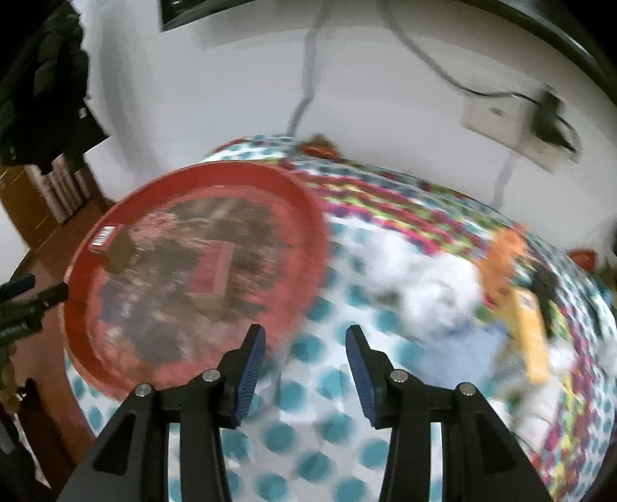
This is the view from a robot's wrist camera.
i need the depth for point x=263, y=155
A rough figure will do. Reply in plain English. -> That's 35cm.
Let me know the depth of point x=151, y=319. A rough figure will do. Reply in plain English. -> I'd estimate 19cm.
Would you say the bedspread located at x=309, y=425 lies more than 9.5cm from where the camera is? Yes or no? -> yes
